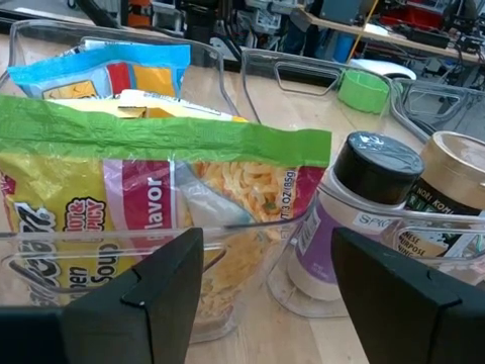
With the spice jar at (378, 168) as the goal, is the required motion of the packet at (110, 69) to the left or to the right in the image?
right

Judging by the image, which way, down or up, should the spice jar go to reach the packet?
up

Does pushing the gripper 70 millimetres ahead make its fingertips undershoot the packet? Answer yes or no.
yes

